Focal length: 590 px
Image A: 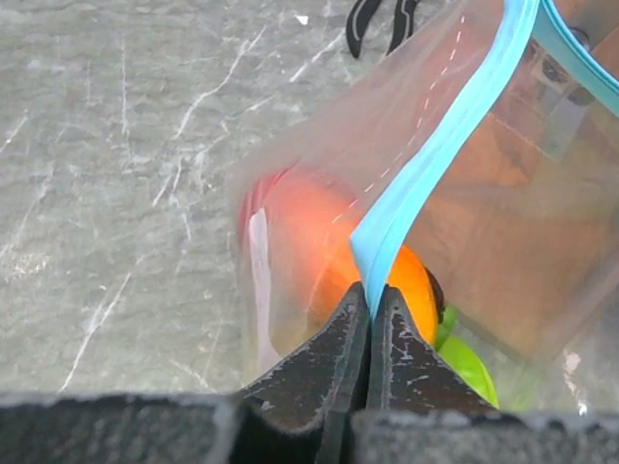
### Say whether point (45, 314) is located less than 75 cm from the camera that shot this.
Yes.

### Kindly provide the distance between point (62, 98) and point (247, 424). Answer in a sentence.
My estimate is 43.6 cm.

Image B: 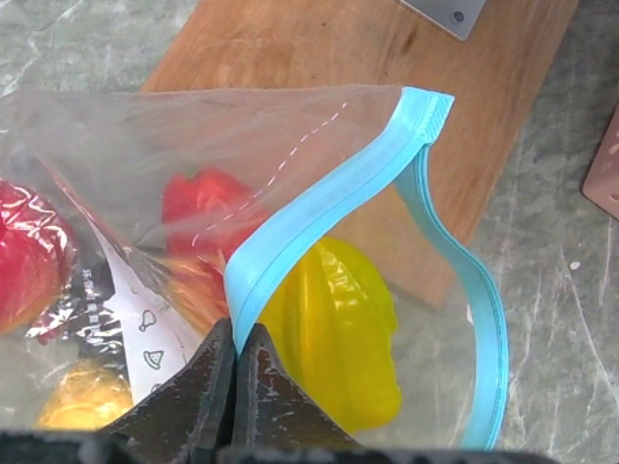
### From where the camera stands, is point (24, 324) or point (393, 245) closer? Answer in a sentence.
That would be point (24, 324).

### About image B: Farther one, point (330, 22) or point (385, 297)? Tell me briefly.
Probably point (330, 22).

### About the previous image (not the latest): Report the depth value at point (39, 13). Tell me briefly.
Somewhere near 45.7 cm.

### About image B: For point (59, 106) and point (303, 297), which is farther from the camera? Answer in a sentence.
It would be point (59, 106).

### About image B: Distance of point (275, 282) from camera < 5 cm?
No.

